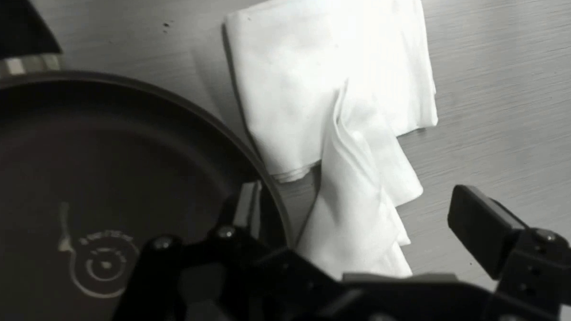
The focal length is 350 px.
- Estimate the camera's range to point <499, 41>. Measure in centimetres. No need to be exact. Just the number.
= 39
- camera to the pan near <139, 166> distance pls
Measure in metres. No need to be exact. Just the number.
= 0.30
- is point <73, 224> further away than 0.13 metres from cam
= yes
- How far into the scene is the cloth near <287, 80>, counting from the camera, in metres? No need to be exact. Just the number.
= 0.32
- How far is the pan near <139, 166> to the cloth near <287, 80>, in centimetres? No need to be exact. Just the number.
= 15
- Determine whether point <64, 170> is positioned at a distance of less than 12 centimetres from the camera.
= no
